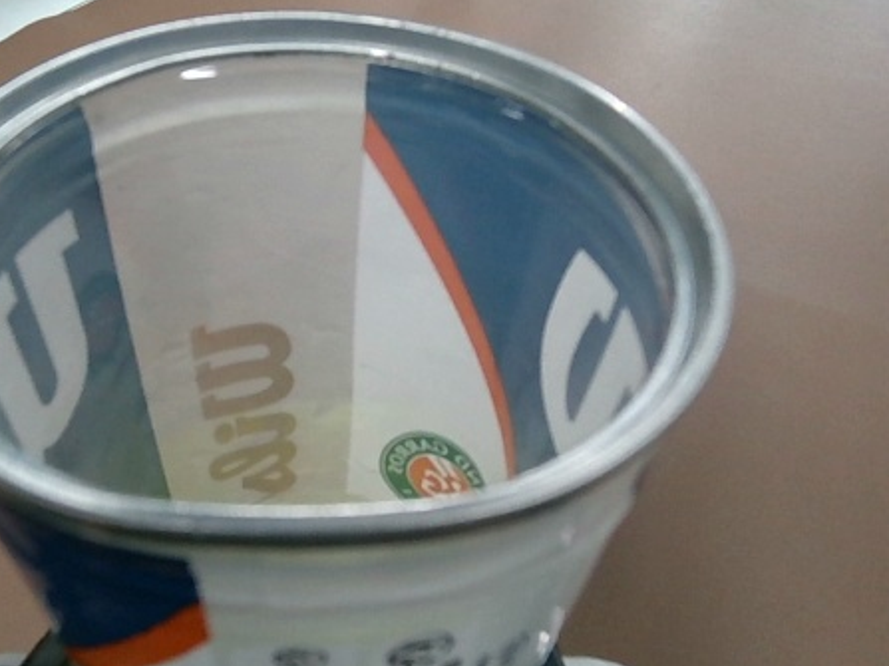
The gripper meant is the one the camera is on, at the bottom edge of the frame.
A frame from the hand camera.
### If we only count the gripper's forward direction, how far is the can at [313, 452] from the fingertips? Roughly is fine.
The along-axis distance from the fingertips to the can at [313, 452] works out to 2 centimeters.

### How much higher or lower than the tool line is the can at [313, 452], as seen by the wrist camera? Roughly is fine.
From the hand camera's perspective, the can at [313, 452] is offset from the gripper centerline by 4 centimeters up.

